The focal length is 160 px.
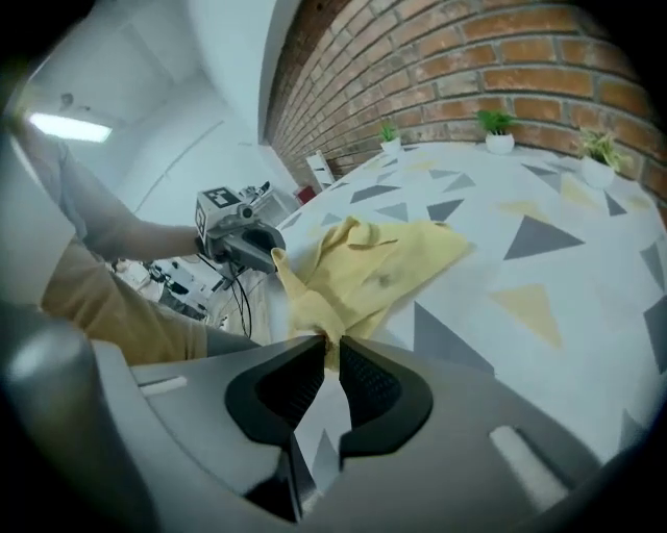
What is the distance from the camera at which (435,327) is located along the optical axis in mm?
107

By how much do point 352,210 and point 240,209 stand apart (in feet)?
0.699

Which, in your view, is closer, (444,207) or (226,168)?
(444,207)

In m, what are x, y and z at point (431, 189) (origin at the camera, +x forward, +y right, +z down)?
(0.228, 0.164, -0.118)

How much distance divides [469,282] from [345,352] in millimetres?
121

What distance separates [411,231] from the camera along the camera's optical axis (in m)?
0.178

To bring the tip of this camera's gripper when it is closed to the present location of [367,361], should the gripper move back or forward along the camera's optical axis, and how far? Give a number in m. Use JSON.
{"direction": "back", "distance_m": 0.031}

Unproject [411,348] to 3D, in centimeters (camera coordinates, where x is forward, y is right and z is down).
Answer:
(10.6, 5.9, 7.0)

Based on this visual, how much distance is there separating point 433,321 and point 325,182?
1268mm

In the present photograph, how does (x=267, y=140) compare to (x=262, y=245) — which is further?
(x=267, y=140)

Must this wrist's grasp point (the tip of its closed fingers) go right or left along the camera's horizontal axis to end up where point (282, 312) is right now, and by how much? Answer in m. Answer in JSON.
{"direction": "left", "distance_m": 0.067}

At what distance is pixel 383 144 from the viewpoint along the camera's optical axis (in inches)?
18.06

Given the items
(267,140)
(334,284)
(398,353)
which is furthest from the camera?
(267,140)

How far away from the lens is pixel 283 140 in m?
1.429

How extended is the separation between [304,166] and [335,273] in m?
1.694

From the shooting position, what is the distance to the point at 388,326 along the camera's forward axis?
12.8 cm

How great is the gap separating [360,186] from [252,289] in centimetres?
206.5

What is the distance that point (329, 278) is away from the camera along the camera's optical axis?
193mm

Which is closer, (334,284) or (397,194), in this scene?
(334,284)

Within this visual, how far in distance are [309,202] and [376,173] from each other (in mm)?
241

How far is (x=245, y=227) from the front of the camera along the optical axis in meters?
0.248

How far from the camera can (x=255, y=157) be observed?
2.106m

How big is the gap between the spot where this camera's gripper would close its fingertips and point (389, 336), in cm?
5.6

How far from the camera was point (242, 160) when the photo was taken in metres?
2.053

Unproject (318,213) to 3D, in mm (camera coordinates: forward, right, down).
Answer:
(397, -43, -119)

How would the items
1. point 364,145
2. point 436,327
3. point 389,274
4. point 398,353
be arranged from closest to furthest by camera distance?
point 398,353
point 436,327
point 389,274
point 364,145

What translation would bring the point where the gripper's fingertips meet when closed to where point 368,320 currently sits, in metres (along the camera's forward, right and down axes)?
(0.038, 0.039, 0.006)
